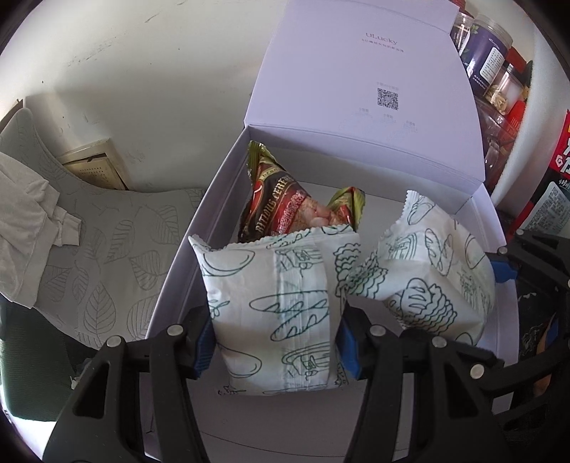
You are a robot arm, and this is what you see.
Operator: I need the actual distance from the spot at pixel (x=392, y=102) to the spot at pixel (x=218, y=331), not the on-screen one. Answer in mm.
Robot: 199
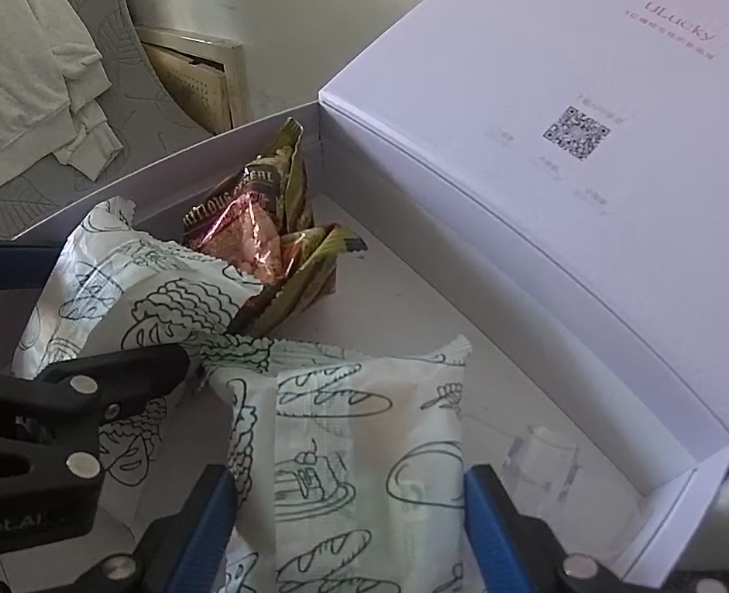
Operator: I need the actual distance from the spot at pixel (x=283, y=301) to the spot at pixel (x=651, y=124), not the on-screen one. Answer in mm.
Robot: 148
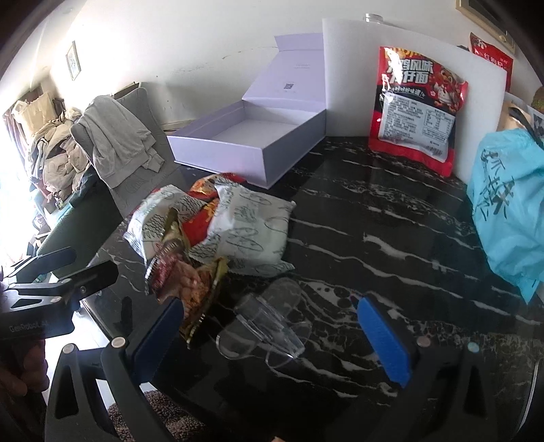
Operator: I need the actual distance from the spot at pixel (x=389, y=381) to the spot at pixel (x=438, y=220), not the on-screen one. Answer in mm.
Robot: 203
